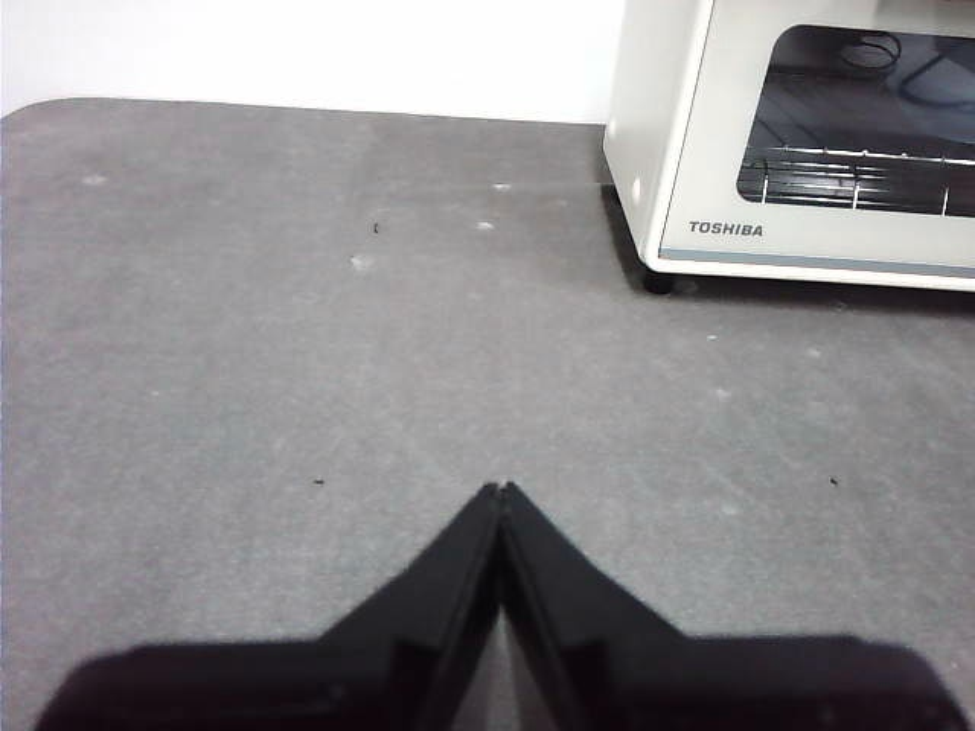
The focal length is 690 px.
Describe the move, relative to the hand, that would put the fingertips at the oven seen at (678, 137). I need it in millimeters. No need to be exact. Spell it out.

Right: eighty-nine millimetres, up: fifty-seven millimetres, forward: two hundred sixty-three millimetres

